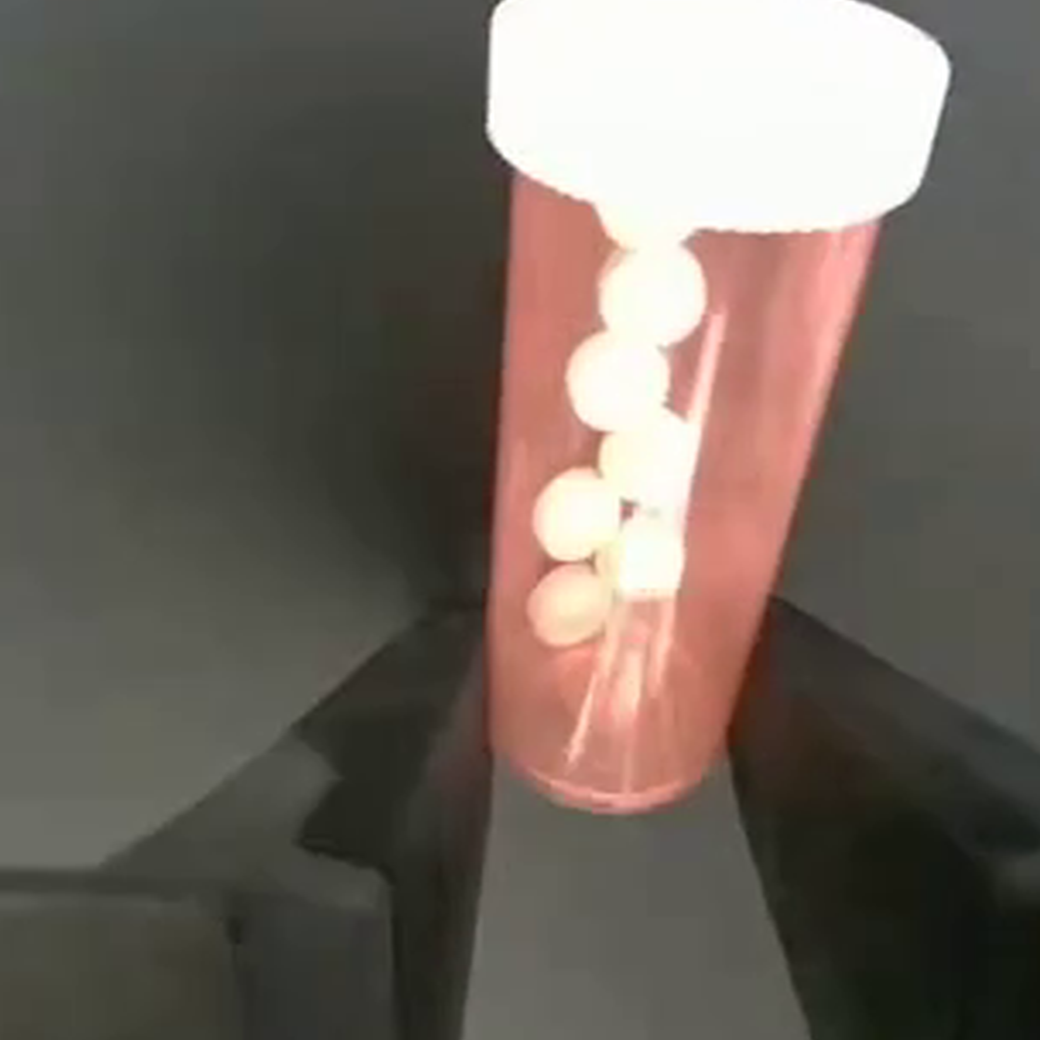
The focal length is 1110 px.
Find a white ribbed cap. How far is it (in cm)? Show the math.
Position in the image: (713, 100)
Edges: (492, 85), (939, 117)
Size in pixels = √((939 - 492)² + (117 - 85)²) = 448 px
Actual size ≈ 2.9 cm
Depth = focal length × actual size / size in pixels = 1110 × 2.9 / 448 = 7.2 cm
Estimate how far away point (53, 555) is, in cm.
9.9
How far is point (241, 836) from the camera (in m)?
0.060
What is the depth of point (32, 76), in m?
0.087
